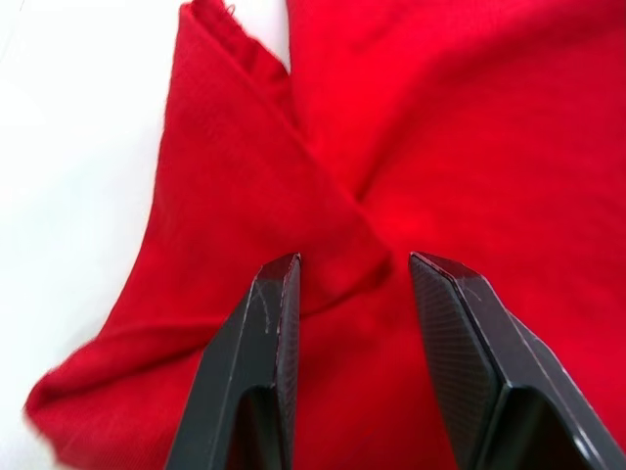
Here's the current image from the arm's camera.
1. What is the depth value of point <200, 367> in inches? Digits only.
2.5
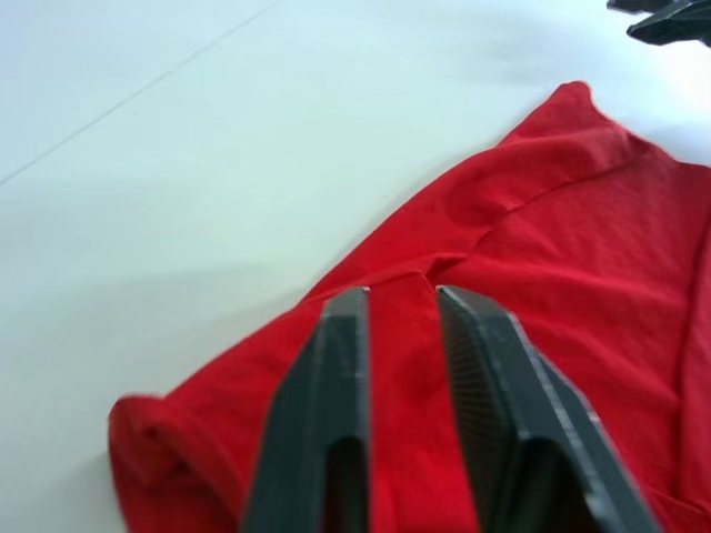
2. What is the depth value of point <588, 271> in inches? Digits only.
8.7
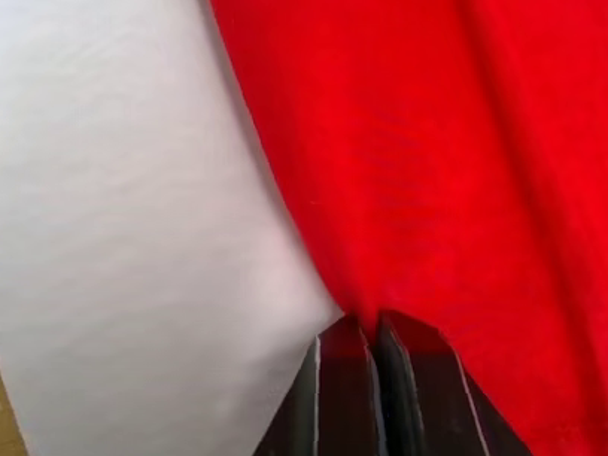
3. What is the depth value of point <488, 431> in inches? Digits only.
2.5
